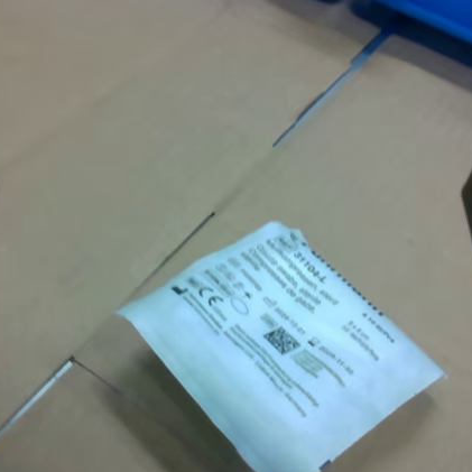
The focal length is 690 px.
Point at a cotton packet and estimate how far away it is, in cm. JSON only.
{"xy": [285, 349], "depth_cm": 19.2}
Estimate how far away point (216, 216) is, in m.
0.26
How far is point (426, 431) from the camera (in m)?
0.22
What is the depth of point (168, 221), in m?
0.26
